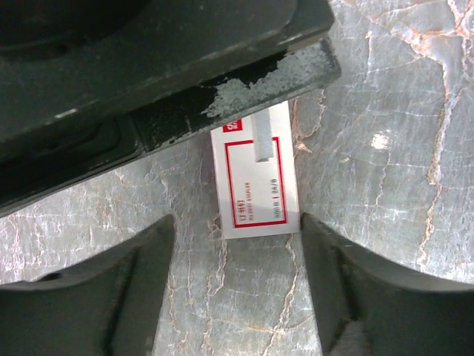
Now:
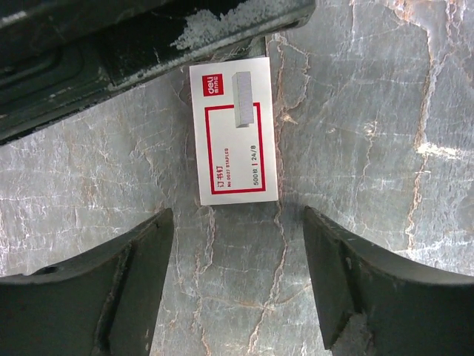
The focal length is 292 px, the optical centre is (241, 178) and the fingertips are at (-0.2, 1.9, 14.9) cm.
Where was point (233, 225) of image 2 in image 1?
[245, 250]
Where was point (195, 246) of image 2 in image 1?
[206, 269]
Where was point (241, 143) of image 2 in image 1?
[262, 177]
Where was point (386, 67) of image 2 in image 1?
[401, 99]
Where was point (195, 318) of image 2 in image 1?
[205, 339]
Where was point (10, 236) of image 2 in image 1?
[26, 252]
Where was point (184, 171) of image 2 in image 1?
[198, 195]
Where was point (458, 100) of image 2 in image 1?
[473, 134]
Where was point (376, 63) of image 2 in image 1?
[391, 95]
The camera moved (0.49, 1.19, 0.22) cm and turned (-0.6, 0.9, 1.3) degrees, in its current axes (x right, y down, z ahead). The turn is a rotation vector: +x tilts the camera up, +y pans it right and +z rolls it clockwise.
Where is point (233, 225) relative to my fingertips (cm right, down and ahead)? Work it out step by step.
In image 1: (245, 250)
Lens distortion: small
Corrected for the turn = (245, 250) rotated by (0.6, -0.9, -1.3) degrees = (242, 247)
Parallax in y = 247 - 225 = 22 px
Pixels from centre = 247 - 178 = 69 px
Depth = (focal length · move down - pixels from centre · move ahead) / parallax = (292 · 1.19 - 69 · 0.22) / 22 = (347.48 - 15.18) / 22 = 332.3 / 22 = 15.1 cm
Right of the camera = (x - centre x) · depth / focal length = (233 - 241) · 15.1 / 292 = -0.4 cm
Down from the camera = (y - centre y) · depth / focal length = (225 - 178) · 15.1 / 292 = 2.4 cm
From the fingertips = (right, down, depth) - fingertips = (-0.4, 2.4, 15.1) - (-0.2, 1.9, 14.9) = (-0.2, 0.5, 0.2) cm
Would closing now pinch that exact spot? yes
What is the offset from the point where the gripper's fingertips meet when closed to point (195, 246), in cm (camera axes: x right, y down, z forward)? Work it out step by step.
In image 1: (206, 269)
Lens distortion: small
Corrected for the turn = (206, 269) rotated by (0.6, -0.9, -1.3) degrees = (203, 267)
Parallax in y = 267 - 246 = 21 px
Pixels from centre = 267 - 178 = 89 px
Depth = (focal length · move down - pixels from centre · move ahead) / parallax = (292 · 1.19 - 89 · 0.22) / 21 = (347.48 - 19.58) / 21 = 327.9 / 21 = 15.6 cm
Right of the camera = (x - centre x) · depth / focal length = (195 - 241) · 15.6 / 292 = -2.5 cm
Down from the camera = (y - centre y) · depth / focal length = (246 - 178) · 15.6 / 292 = 3.6 cm
From the fingertips = (right, down, depth) - fingertips = (-2.5, 3.6, 15.6) - (-0.2, 1.9, 14.9) = (-2.3, 1.7, 0.7) cm
Would closing now pinch that exact spot? maybe
